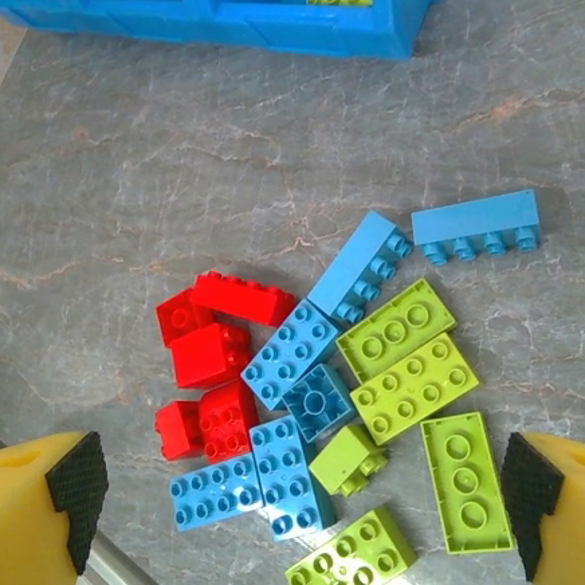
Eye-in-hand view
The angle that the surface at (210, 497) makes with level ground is 5 deg.
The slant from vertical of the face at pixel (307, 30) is 4 deg.
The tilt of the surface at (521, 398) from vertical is 90 deg.
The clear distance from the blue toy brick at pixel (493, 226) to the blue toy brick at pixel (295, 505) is 119mm.
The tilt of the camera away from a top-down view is 30 deg.
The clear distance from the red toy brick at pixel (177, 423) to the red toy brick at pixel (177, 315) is 39mm.
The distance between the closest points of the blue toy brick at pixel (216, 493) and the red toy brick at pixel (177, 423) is 9mm.
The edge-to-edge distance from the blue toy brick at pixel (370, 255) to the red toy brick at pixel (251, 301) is 21mm.
